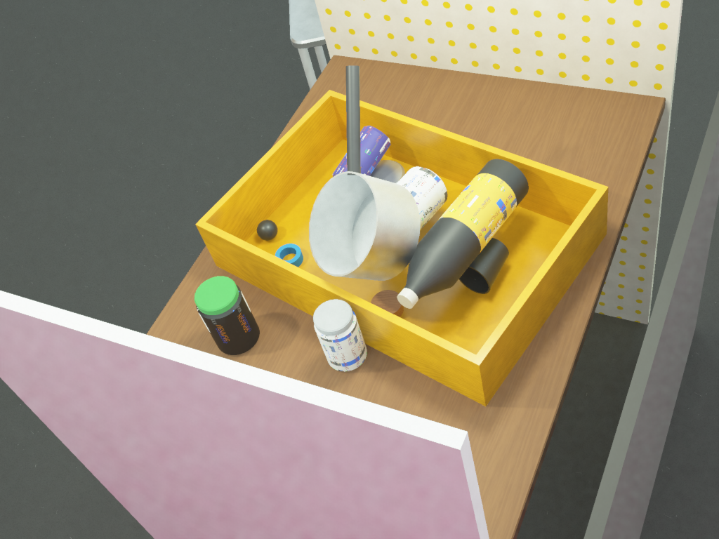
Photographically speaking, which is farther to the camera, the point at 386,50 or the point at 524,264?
the point at 386,50

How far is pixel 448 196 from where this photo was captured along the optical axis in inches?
65.41

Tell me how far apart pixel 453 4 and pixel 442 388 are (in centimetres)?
80.7

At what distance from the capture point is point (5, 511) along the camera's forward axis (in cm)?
232.5

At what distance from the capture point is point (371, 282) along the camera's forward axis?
1.567 m

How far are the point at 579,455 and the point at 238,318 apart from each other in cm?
104.9

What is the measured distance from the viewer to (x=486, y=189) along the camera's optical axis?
145.6cm

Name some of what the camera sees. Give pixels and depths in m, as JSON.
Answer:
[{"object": "cup", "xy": [485, 267], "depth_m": 1.460}]

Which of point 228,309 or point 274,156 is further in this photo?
point 274,156

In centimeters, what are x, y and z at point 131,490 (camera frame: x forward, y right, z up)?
(153.5, -39.9, -38.8)

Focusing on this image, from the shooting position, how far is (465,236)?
4.623 ft

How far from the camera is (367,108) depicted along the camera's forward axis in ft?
5.534

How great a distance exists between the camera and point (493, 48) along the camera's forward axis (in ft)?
5.914

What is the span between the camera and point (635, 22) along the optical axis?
1.617 metres

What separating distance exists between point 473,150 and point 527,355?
1.293ft

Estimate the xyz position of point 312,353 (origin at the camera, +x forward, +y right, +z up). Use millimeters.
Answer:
(1498, -81, -144)

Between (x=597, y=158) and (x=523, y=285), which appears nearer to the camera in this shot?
(x=523, y=285)

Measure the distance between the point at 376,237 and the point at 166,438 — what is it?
428mm
